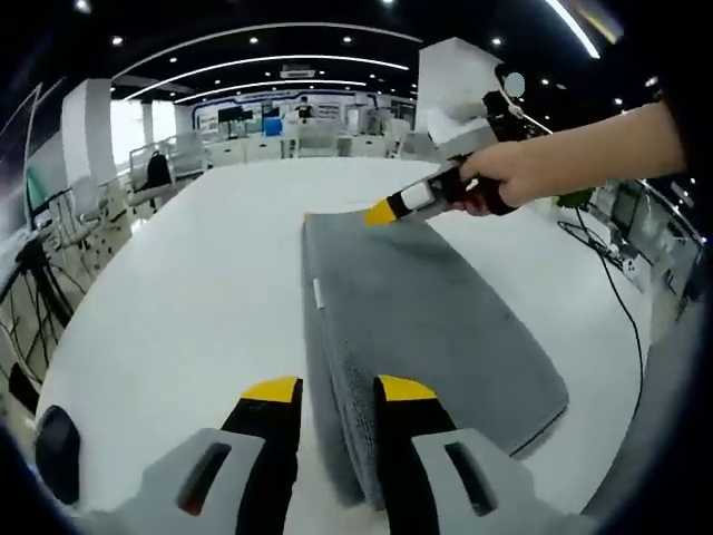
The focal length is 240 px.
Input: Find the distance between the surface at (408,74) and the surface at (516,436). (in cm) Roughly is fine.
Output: ~645 cm
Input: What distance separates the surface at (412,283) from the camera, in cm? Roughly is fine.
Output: ~21 cm
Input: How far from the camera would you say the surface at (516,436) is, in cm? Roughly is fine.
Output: ~9 cm
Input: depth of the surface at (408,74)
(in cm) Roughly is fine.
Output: ~408 cm
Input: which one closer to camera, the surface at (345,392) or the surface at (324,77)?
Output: the surface at (345,392)
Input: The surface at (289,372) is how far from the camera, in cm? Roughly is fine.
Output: ~16 cm
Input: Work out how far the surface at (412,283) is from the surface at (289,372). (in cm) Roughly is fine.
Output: ~13 cm
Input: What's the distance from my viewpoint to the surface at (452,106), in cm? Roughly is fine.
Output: ~17 cm
